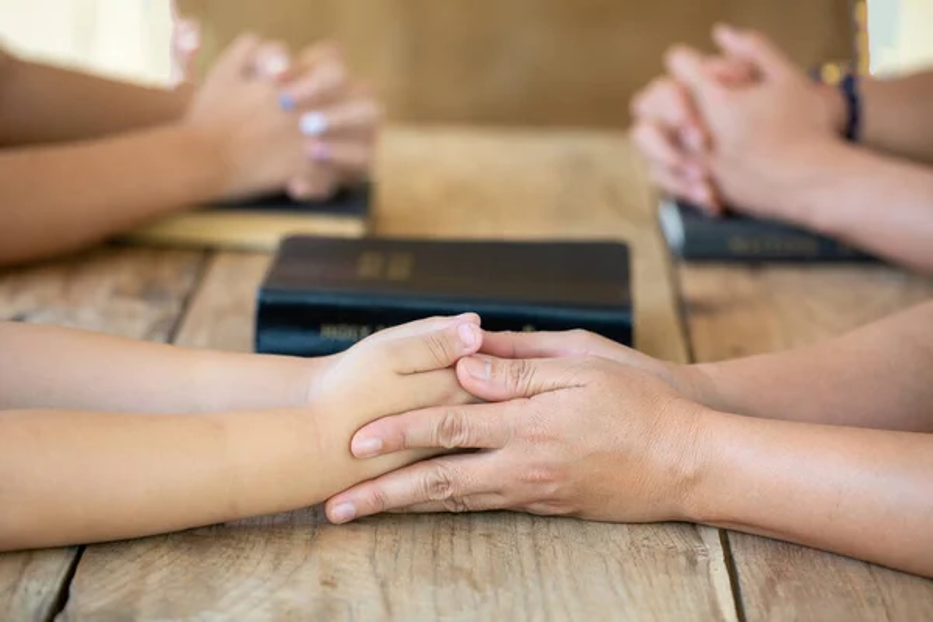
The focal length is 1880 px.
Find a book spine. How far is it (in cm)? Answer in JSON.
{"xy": [373, 317], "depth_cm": 107.2}
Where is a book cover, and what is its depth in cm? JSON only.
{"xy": [437, 283], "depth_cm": 109.3}
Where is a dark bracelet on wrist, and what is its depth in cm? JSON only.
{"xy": [848, 94], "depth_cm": 133.3}
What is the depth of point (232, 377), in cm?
98.5
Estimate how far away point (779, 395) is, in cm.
101.4
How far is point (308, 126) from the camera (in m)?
1.32
